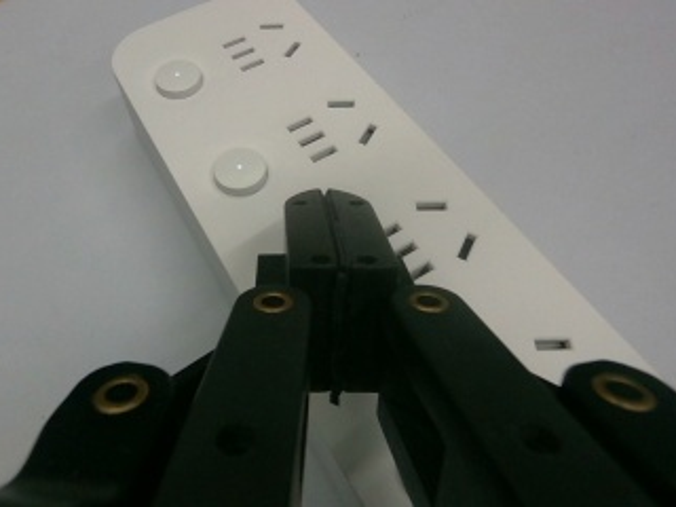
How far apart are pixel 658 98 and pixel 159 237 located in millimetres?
196

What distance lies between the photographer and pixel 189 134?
0.420ft

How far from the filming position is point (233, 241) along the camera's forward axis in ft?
0.369

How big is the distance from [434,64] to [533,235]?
0.281ft

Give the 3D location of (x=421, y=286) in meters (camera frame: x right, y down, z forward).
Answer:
(0.014, 0.006, 0.081)

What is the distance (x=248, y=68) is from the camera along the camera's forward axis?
141mm

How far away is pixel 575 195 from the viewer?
16.6 centimetres

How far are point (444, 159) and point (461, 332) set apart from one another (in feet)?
0.226

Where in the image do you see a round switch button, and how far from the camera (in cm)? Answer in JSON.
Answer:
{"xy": [237, 170], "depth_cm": 12.0}

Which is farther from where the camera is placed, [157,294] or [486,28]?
[486,28]

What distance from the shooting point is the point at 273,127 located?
130mm

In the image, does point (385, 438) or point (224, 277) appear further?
point (224, 277)

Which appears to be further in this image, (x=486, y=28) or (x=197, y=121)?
(x=486, y=28)

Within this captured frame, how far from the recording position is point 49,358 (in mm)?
128

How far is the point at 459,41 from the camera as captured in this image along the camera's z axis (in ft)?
0.664

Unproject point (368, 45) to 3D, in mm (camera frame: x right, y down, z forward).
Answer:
(13, -90, 199)

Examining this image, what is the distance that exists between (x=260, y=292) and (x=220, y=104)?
0.080 m

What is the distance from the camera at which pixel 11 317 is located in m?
0.133
